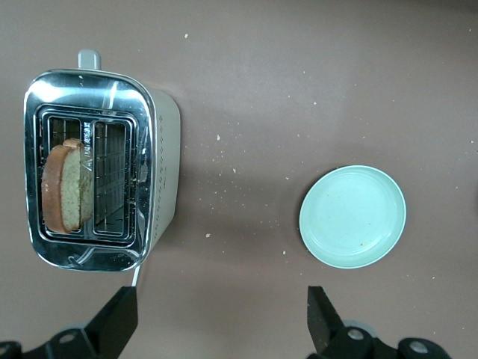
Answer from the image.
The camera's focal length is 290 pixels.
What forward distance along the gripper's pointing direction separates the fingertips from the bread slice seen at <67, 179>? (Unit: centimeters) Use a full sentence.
Moving straight along its axis, the tool tip reaches the level of the bread slice seen at <67, 179> after 15.2 cm.
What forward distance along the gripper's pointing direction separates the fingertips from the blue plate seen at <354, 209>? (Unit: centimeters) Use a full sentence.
Moving straight along its axis, the tool tip reaches the level of the blue plate seen at <354, 209> after 38.0 cm.
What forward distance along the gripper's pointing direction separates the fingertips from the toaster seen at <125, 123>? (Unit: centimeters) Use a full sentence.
Moving straight along its axis, the tool tip reaches the level of the toaster seen at <125, 123> after 17.9 cm.
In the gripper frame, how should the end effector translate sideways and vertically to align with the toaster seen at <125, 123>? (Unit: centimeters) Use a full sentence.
The sideways and vertical offset from the gripper's axis to the toaster seen at <125, 123> is 12.4 cm left and 11.6 cm up.
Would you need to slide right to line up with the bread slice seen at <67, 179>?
Nope.
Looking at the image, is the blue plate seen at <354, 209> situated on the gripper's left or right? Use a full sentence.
Relative to the gripper, the blue plate seen at <354, 209> is on the right.
